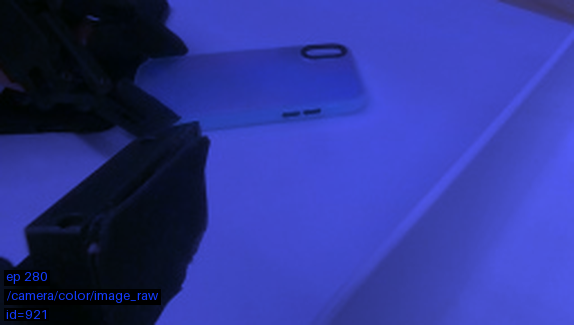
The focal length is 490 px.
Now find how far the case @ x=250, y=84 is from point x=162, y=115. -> 6.9 cm
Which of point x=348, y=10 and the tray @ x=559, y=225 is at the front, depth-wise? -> the tray @ x=559, y=225
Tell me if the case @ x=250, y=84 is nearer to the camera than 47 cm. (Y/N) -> Y
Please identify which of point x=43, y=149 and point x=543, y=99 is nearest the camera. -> point x=543, y=99
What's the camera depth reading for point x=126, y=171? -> 7.7 cm
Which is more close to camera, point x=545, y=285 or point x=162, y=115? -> point x=545, y=285
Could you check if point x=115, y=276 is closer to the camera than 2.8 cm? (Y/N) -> N
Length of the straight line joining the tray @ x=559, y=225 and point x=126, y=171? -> 22.2 cm
